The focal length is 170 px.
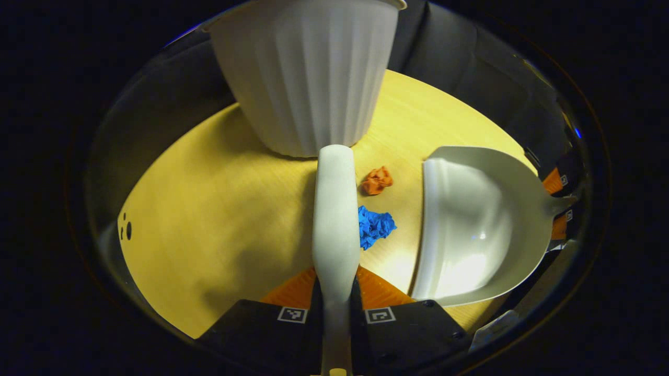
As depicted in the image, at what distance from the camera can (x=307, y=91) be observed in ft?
0.364

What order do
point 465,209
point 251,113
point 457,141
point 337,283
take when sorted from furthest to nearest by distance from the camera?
1. point 457,141
2. point 465,209
3. point 251,113
4. point 337,283

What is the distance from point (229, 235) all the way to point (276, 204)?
0.074 metres

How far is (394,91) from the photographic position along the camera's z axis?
0.299m

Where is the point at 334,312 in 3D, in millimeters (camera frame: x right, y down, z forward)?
(0, 94, 87)

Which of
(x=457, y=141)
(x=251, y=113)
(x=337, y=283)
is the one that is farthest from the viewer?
(x=457, y=141)

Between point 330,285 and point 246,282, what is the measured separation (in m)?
0.111

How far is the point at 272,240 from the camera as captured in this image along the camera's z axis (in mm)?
164

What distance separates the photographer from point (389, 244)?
0.511 ft

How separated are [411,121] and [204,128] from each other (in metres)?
0.418

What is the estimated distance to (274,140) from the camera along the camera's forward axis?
172mm

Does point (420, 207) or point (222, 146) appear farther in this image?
point (222, 146)

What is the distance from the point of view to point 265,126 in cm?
15.0

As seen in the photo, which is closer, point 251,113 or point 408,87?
point 251,113

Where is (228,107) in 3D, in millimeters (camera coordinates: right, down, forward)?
(-250, -226, 292)

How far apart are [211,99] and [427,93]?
51.1 cm

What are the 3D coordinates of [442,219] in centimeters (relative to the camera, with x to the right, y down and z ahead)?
(12.4, 3.7, 16.1)

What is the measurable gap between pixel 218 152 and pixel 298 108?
0.184m

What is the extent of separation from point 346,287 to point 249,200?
0.155 meters

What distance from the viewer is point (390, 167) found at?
0.197 m

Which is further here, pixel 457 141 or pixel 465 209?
pixel 457 141

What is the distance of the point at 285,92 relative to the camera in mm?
107

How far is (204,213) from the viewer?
174 mm
